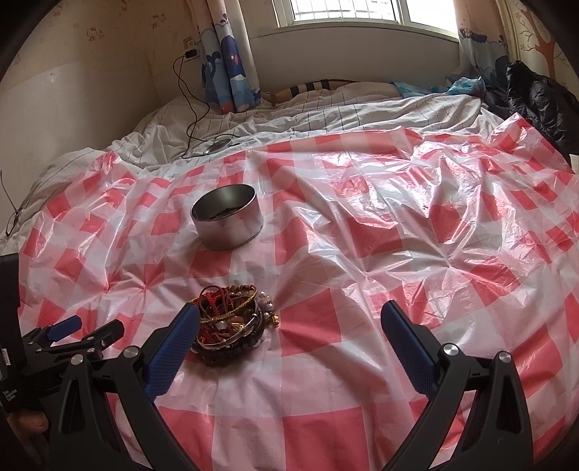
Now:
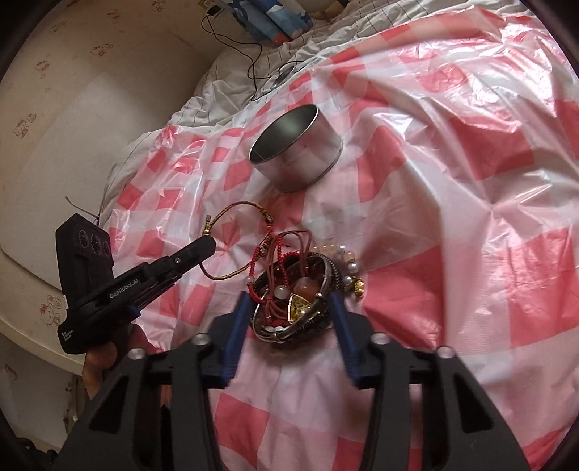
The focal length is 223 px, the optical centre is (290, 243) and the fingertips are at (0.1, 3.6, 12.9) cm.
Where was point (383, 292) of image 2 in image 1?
[292, 321]
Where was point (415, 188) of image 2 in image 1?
[317, 259]
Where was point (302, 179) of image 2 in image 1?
[230, 242]
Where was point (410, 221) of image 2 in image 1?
[312, 277]
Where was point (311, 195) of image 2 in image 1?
[237, 255]
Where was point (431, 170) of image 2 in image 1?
[328, 251]
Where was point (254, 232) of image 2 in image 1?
[182, 276]
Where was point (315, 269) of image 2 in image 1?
[242, 307]
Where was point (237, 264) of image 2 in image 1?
[164, 300]
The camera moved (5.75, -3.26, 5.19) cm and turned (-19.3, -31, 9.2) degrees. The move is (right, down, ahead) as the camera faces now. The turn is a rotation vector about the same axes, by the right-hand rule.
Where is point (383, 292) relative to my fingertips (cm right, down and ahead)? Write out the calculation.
In image 1: (292, 321)
Lens distortion: small
Without the rotation = (292, 321) rotated by (19.3, 31, -9.2) degrees = (431, 236)
Shift in y = 236 - 292 = -56 px
Pixels from centre = 236 - 243 = -7 px
Depth = (focal length * move down - pixels from centre * move ahead) / shift = (223 * (-3.26) - (-7) * 5.19) / (-56) = (-726.98 - (-36.33)) / (-56) = -690.65 / (-56) = 12.3 cm
Right of the camera ≈ 5.5 cm
Down from the camera ≈ 2.9 cm
Offset = (right, down, depth) - fingertips = (5.5, 2.9, 12.3) - (0.1, 3.6, 12.9) = (5.4, -0.7, -0.6) cm
Would closing now pinch that exact spot? no
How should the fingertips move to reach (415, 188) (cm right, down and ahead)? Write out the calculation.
In image 1: (317, 259)
Lens distortion: too large to triangulate
Depth ≈ 11.1 cm
Right of the camera ≈ 7.2 cm
Down from the camera ≈ -3.1 cm
Offset = (right, down, depth) - fingertips = (7.2, -3.1, 11.1) - (0.1, 3.6, 12.9) = (7.1, -6.7, -1.8) cm
Would closing now pinch that exact spot? no
